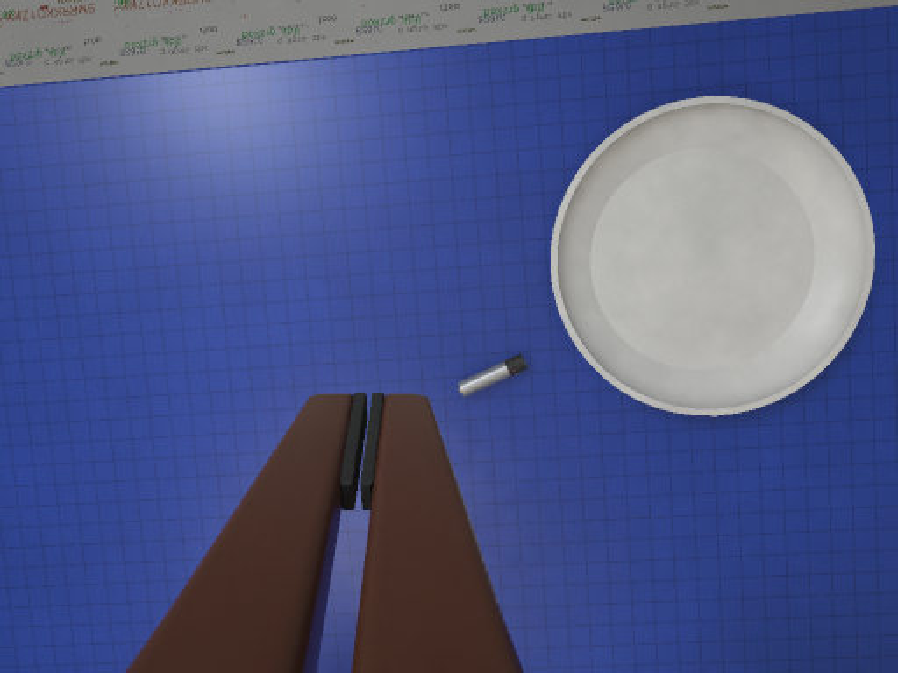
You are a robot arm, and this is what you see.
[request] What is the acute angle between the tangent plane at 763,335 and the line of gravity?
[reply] 90°
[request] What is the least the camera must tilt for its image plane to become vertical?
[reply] 85°
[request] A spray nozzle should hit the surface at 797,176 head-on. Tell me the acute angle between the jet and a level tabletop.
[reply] 65°
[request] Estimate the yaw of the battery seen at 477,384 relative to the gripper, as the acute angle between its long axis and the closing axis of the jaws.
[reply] 26°
